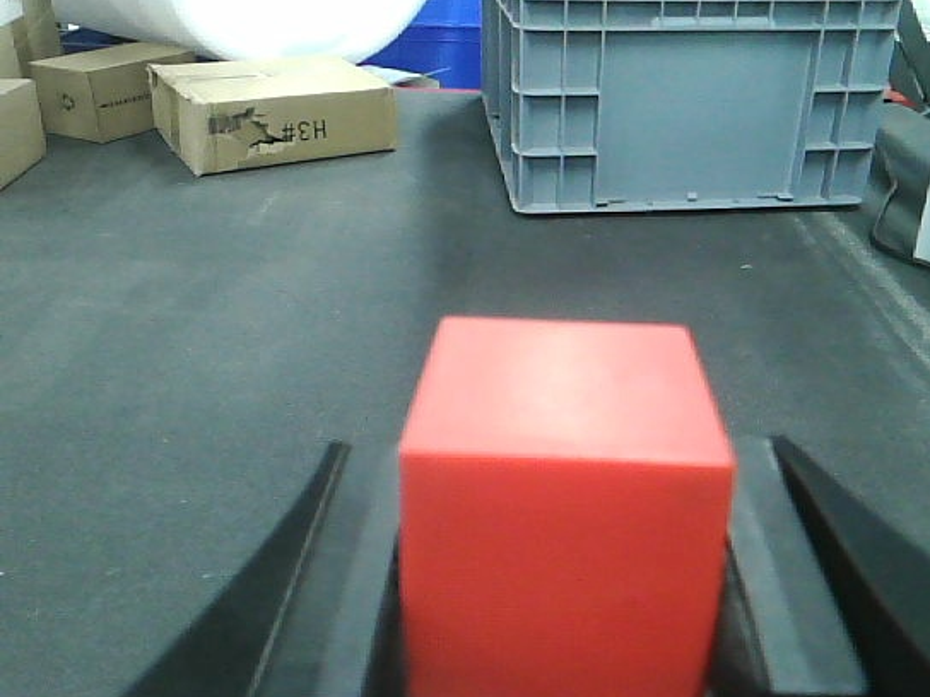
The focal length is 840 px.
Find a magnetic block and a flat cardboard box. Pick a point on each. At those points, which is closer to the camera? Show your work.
Magnetic block: at (565, 465), depth ≈ 8.0 cm
Flat cardboard box: at (274, 115), depth ≈ 100.4 cm
Depths: 8.0 < 100.4
Answer: magnetic block
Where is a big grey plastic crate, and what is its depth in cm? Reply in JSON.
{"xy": [682, 57], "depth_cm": 84.1}
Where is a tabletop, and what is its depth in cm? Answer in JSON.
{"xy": [204, 381], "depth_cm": 59.6}
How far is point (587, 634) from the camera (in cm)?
8.9
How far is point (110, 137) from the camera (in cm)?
109.8
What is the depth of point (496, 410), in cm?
8.7
